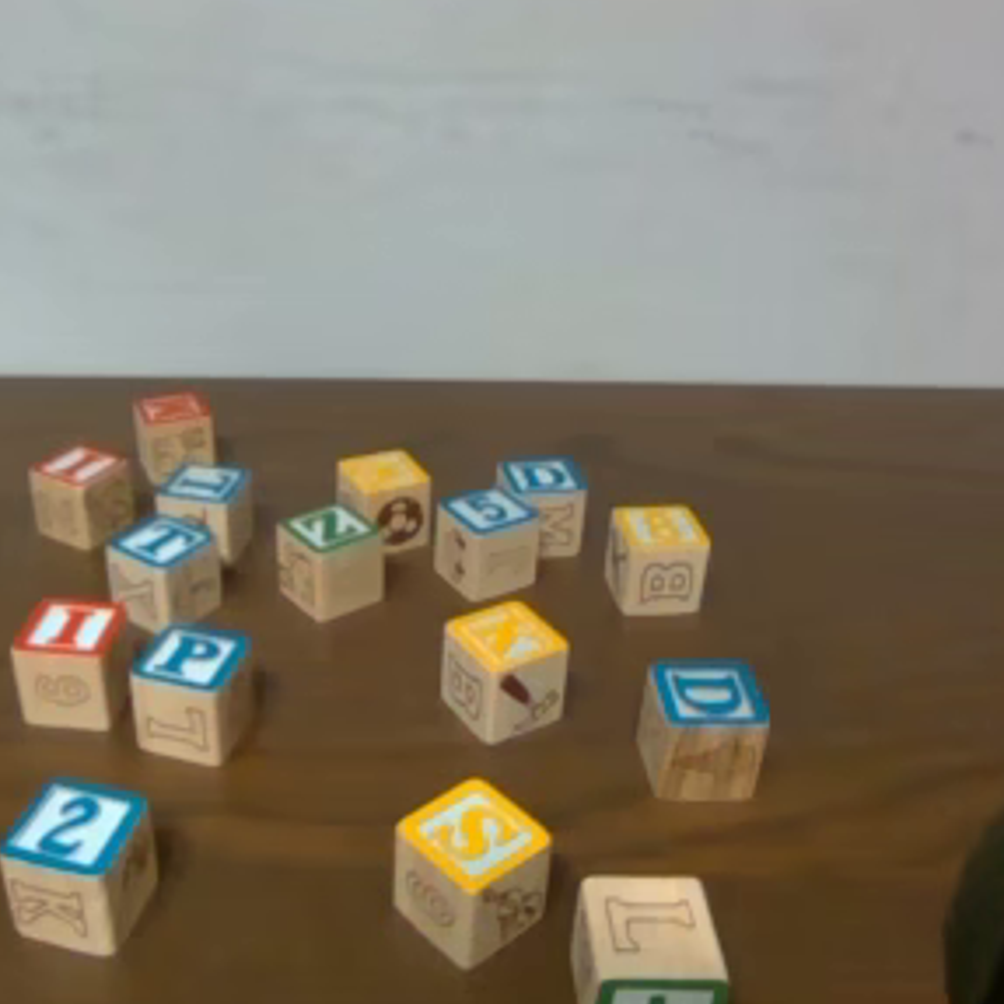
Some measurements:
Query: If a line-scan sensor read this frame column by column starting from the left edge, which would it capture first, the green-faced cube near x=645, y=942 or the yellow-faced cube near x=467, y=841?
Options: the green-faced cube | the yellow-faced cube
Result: the yellow-faced cube
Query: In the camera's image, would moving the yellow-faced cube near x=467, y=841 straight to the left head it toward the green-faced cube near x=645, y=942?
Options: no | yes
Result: no
